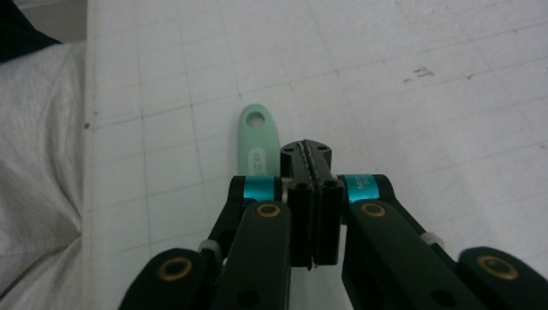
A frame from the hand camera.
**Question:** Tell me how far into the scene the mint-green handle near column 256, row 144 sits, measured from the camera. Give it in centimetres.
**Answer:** approx. 12.3 centimetres

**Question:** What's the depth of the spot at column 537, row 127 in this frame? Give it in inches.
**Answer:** approx. 4.7 inches

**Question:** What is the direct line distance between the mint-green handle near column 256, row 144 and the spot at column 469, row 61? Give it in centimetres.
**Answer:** approx. 10.9 centimetres

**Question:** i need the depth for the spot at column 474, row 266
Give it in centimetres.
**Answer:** approx. 5.2 centimetres

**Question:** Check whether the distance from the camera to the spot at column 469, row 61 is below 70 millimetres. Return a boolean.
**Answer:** false

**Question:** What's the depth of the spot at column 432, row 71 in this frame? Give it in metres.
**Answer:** approx. 0.132 metres

